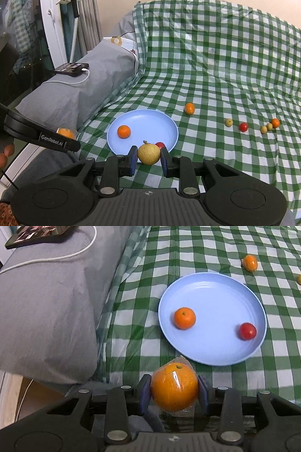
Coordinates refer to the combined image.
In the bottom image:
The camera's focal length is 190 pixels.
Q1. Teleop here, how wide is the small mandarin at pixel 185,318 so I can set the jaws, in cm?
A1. Best guess: 3.9 centimeters.

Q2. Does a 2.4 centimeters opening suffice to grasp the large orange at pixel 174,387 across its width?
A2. No

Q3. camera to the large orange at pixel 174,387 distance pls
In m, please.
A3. Approximately 0.122 meters.

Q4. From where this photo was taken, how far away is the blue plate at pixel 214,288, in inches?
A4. Approximately 15.1 inches.

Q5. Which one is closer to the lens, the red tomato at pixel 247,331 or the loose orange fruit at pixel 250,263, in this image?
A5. That's the red tomato.

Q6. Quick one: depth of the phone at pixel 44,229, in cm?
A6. Around 23.8 centimeters.

